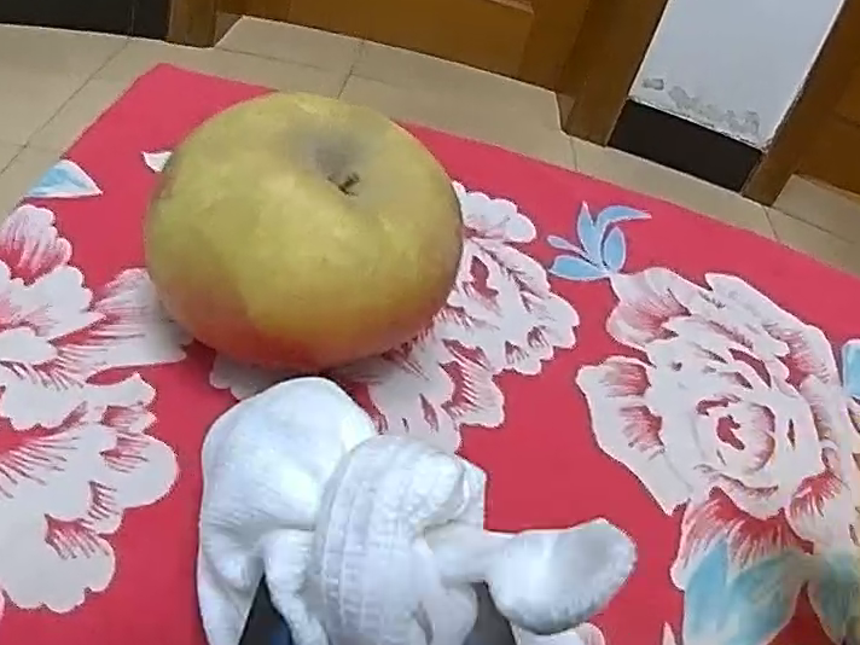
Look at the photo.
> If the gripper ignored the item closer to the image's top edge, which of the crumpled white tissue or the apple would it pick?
The crumpled white tissue.
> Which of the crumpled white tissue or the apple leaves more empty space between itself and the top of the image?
The crumpled white tissue.
